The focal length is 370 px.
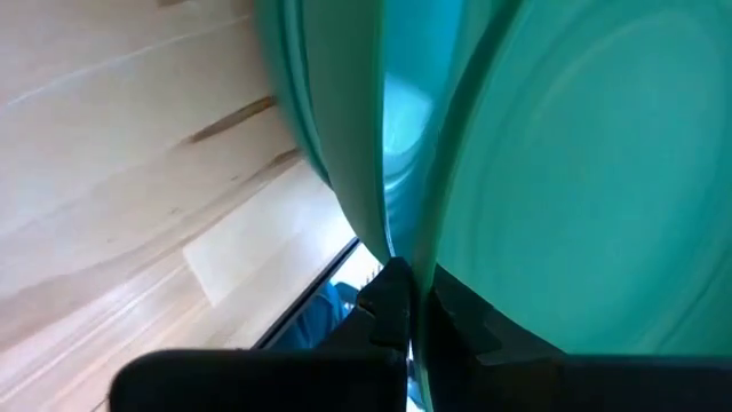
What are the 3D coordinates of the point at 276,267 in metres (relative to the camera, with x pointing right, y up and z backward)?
(-0.057, -0.035, -0.227)

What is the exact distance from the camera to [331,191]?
252 mm

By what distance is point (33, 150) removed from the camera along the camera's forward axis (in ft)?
0.34

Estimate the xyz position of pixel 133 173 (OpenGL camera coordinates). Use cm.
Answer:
(-8.3, 1.3, -13.0)

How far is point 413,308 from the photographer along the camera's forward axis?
0.275 feet

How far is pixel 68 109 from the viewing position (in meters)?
0.11

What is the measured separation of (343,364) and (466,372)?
0.104 ft

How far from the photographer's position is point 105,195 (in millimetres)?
124

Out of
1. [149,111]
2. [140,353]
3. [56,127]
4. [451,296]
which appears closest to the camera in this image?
[451,296]

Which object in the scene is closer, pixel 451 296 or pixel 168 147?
pixel 451 296

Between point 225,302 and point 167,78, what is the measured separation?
119 mm

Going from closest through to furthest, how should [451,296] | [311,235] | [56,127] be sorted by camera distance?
[451,296] < [56,127] < [311,235]

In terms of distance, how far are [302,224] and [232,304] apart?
2.47 inches

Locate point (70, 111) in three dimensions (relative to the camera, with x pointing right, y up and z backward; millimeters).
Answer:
(-88, 29, -107)

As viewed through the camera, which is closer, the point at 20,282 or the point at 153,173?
the point at 20,282

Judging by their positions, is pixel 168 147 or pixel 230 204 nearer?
pixel 168 147

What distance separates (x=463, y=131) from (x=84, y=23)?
109 mm

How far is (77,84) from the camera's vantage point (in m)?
0.11

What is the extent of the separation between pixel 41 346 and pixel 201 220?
0.224 ft

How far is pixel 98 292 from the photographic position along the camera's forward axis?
134 mm

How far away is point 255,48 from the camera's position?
0.16m

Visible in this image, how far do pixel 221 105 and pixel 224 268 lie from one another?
0.269 feet

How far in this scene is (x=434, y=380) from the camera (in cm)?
7.8
